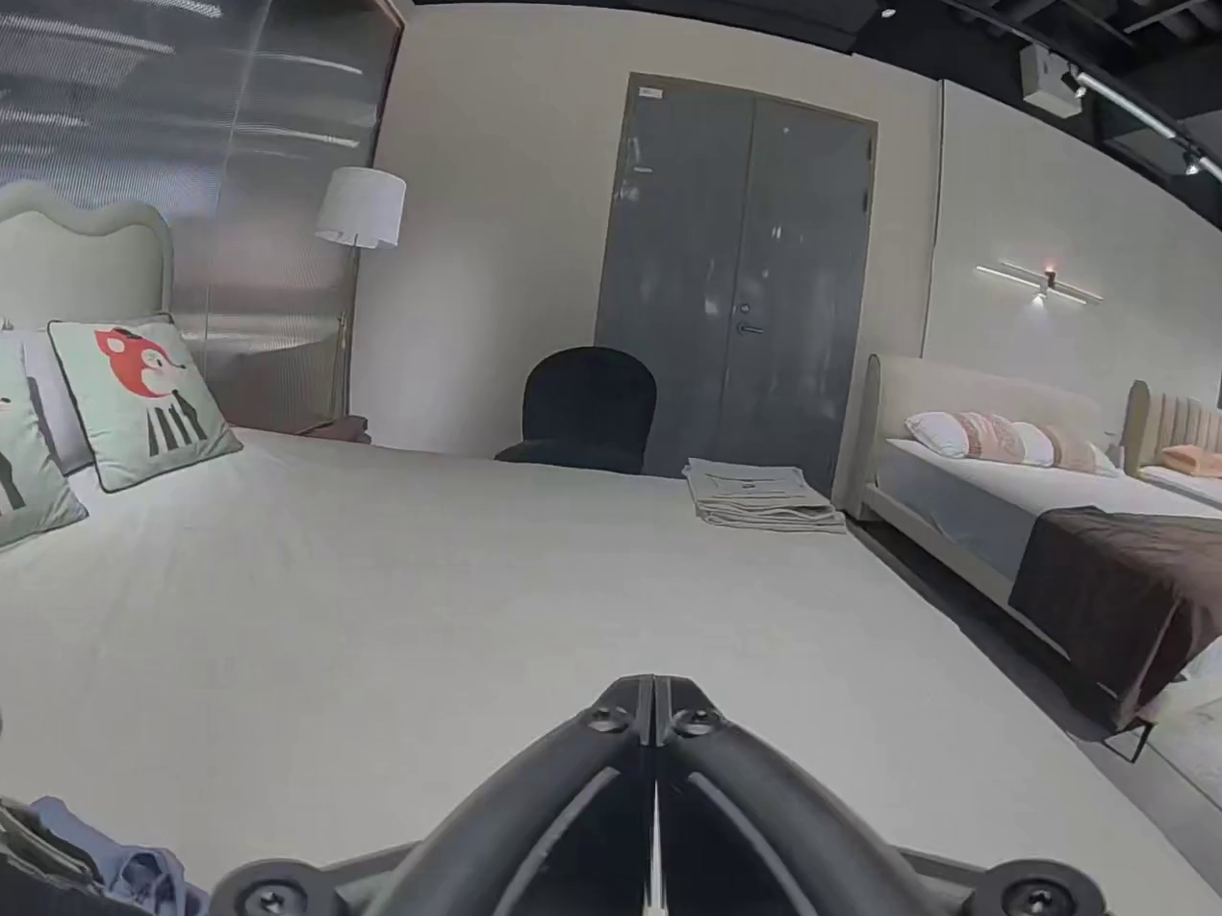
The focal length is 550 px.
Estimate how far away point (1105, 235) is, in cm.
289.6
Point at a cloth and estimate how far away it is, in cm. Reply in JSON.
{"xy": [742, 496], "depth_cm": 113.3}
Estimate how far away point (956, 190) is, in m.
2.765
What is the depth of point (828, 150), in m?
2.699
